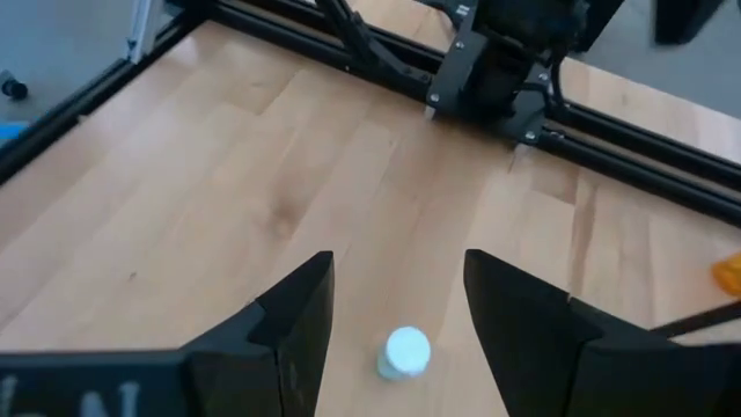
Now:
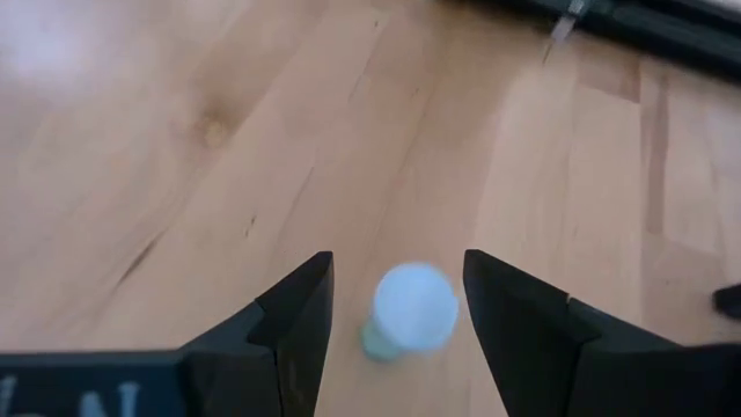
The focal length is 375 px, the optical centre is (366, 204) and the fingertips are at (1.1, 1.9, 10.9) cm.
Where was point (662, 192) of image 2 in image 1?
[582, 271]
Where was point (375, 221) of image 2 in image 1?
[386, 292]
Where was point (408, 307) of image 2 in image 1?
[404, 353]
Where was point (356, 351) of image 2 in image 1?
[372, 375]
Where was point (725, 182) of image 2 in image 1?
[628, 265]
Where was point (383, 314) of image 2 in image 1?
[391, 354]
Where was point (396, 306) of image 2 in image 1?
[398, 350]
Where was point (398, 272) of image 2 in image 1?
[400, 334]
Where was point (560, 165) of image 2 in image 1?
[513, 251]
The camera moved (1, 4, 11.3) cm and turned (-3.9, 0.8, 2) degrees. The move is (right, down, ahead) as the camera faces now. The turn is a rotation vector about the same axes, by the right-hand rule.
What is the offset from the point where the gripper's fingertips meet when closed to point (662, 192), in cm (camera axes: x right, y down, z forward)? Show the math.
In image 1: (582, 271)
Lens distortion: small
With the camera's turn undone = (582, 271) rotated by (3.9, -0.8, -2) degrees = (575, 237)
Shift in x = 575 − 662 = -87 px
Pixels from centre = 575 − 366 = 209 px
Depth = (focal length × move right − pixels from centre × move ahead) / shift = (375 × 1 − 209 × 11.3) / (-87) = (375 − 2361.7) / (-87) = -1986.7 / (-87) = 22.8 cm
Right of the camera ≈ 18.3 cm
Down from the camera ≈ -0.7 cm
From the fingertips = (right, down, depth) − fingertips = (18.3, -0.7, 22.8) − (1.1, 1.9, 10.9) = (17.2, -2.6, 11.9) cm
Between the fingers? no
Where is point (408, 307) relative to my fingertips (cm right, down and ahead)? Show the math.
In image 1: (404, 353)
Lens distortion: small, but there's too little parallax to triangulate reliably
Depth by eye ≈ 11.4 cm
Right of the camera = (x − centre x) × depth / focal length = (408 − 366) × 11.4 / 375 = 1.3 cm
Down from the camera = (y − centre y) × depth / focal length = (307 − 204) × 11.4 / 375 = 3.1 cm
From the fingertips = (right, down, depth) − fingertips = (1.3, 3.1, 11.4) − (1.1, 1.9, 10.9) = (0.2, 1.2, 0.5) cm
Between the fingers? maybe
